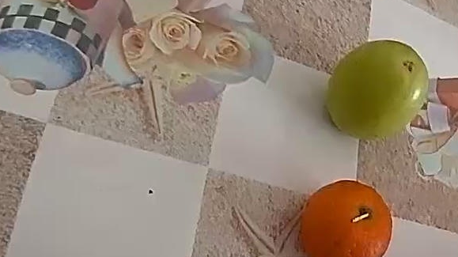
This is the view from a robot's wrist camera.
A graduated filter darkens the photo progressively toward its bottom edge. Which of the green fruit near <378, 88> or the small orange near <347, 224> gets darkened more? the small orange
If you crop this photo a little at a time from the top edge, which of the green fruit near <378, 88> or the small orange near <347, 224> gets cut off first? the green fruit
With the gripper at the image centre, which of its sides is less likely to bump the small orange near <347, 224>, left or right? left
